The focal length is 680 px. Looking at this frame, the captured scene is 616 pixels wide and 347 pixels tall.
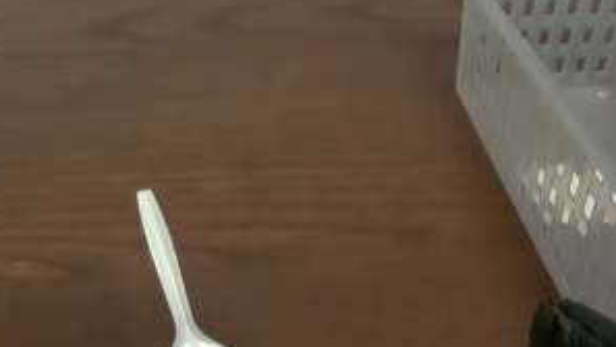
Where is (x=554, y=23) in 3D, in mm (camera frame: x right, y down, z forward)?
(150, -93, 432)

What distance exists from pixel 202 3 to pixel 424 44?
0.182 meters

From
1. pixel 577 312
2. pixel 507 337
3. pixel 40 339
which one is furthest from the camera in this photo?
pixel 507 337

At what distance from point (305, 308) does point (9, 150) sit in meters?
0.204

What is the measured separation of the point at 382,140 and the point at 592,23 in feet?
0.492

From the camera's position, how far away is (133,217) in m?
0.348

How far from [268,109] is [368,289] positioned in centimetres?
15.1

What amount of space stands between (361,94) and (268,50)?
0.272 ft

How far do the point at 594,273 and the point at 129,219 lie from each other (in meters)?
0.211

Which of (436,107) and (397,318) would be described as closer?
(397,318)

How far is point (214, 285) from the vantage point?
317 millimetres

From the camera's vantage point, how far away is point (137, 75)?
1.488ft

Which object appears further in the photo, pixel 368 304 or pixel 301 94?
pixel 301 94

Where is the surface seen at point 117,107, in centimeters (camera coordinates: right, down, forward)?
(-12.4, -4.3, 42.3)

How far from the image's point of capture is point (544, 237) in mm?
322

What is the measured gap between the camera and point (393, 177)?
385 millimetres

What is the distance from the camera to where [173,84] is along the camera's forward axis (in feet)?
1.471

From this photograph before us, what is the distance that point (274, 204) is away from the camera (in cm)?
36.2

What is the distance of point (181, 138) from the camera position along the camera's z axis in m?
0.401

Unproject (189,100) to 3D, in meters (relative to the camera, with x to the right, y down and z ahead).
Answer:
(-0.078, -0.048, 0.434)

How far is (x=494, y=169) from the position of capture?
1.278ft

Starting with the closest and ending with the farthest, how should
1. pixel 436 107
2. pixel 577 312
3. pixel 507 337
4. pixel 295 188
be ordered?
1. pixel 577 312
2. pixel 507 337
3. pixel 295 188
4. pixel 436 107

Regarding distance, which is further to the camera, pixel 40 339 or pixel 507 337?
pixel 507 337
